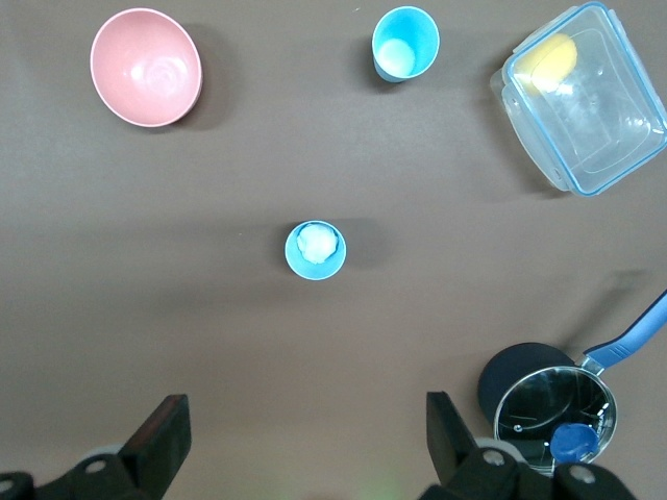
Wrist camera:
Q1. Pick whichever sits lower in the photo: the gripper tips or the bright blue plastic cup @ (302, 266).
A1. the gripper tips

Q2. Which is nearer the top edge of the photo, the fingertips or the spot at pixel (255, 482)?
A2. the fingertips

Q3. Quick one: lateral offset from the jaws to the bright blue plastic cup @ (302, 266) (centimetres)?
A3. left: 3.2 cm

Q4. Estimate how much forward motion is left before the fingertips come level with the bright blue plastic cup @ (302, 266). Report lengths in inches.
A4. 15.9 in

